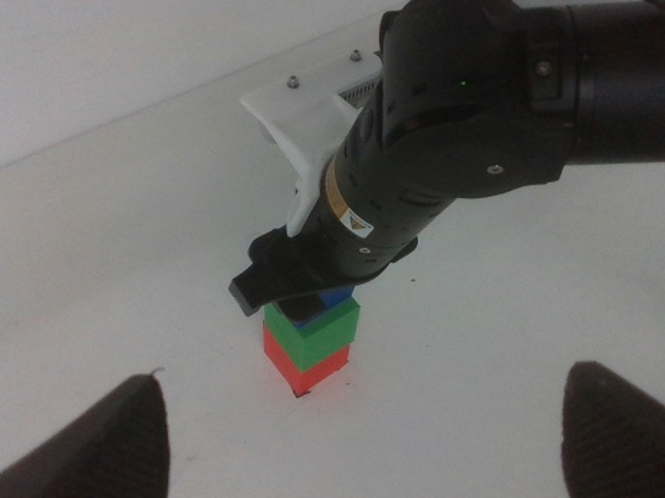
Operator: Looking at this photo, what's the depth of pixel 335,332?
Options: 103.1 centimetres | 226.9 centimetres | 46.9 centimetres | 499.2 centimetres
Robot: 46.9 centimetres
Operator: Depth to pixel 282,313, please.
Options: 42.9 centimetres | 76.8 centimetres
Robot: 42.9 centimetres
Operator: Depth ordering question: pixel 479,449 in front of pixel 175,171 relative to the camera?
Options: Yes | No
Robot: Yes
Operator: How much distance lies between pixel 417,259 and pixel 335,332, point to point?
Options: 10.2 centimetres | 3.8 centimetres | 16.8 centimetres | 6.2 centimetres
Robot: 16.8 centimetres
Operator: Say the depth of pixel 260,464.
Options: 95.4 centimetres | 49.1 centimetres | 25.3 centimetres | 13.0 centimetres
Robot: 49.1 centimetres
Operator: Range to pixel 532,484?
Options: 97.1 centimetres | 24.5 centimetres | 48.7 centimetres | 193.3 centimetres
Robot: 48.7 centimetres
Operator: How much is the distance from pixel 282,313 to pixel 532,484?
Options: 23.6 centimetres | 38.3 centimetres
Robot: 23.6 centimetres
